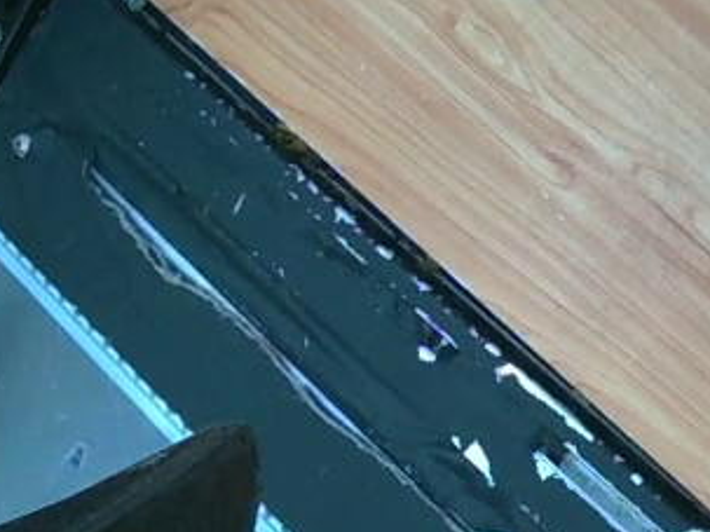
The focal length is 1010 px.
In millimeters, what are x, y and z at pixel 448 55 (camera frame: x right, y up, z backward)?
(36, 78, -379)

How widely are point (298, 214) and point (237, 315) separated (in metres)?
0.049

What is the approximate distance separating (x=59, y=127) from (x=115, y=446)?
0.143 m

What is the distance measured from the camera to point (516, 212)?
363 millimetres

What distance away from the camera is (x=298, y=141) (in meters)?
0.427

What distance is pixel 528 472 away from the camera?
0.361 m

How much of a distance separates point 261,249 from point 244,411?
0.066 meters

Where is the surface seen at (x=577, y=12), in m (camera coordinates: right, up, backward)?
(0.078, 0.089, -0.350)

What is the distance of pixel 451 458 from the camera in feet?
1.243

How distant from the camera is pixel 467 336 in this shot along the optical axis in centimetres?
37.5

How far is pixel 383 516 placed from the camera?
0.391m

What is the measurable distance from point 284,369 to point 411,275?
6.7 centimetres

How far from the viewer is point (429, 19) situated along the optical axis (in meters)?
0.383

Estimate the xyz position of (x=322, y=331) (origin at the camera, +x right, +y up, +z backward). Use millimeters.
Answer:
(-11, -26, -409)

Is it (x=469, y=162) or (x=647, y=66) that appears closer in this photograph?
(x=647, y=66)

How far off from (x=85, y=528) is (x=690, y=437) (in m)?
0.263

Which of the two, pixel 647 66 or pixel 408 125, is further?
pixel 408 125

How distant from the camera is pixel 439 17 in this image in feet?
1.250

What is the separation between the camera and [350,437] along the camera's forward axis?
39.7 centimetres

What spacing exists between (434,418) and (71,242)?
191 mm
